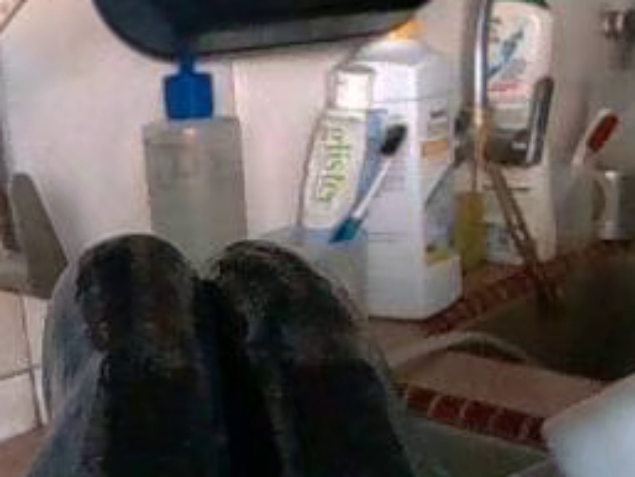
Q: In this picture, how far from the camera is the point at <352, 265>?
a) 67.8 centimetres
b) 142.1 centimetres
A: a)
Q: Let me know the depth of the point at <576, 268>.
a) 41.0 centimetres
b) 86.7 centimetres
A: b)
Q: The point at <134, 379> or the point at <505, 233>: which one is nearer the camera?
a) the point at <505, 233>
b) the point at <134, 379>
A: b)
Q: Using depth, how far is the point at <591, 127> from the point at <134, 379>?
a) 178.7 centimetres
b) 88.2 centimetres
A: b)
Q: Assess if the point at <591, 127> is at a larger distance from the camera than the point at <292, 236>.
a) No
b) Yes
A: b)
